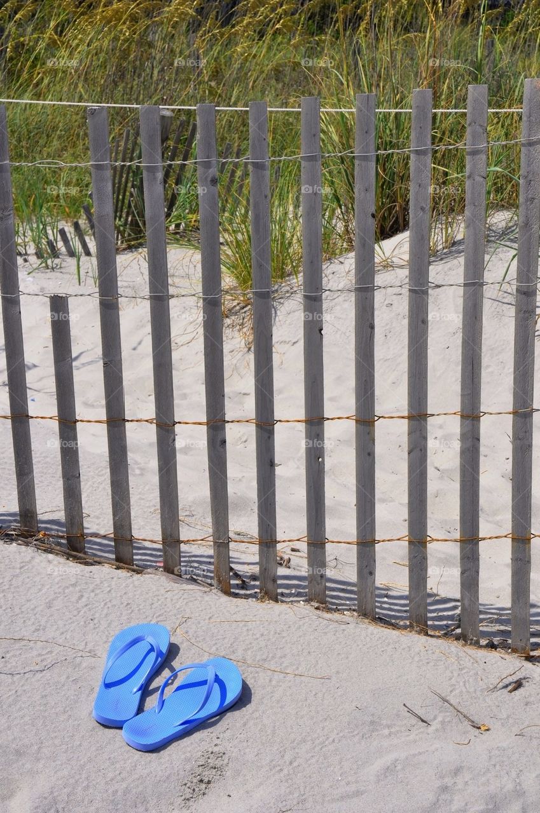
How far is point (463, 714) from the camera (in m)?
2.12
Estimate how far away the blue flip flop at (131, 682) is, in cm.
219.9
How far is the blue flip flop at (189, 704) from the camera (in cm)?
209.4
